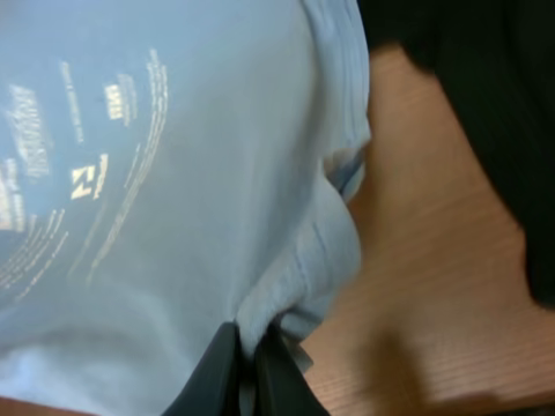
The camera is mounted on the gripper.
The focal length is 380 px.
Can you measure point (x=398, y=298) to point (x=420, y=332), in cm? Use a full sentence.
The distance from point (x=398, y=298) to point (x=420, y=332) is 3.7 centimetres.
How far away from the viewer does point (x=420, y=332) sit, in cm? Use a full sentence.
Looking through the camera, point (x=420, y=332) is about 37.1 centimetres away.
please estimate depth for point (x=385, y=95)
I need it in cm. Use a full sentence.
The camera sees point (x=385, y=95) at a depth of 36.1 centimetres.
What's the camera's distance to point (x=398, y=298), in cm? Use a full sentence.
The depth of point (x=398, y=298) is 37.3 centimetres.
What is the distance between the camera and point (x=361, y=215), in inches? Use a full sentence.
Along the camera's viewing axis, point (x=361, y=215) is 14.7 inches out.
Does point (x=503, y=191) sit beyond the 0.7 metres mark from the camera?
No.
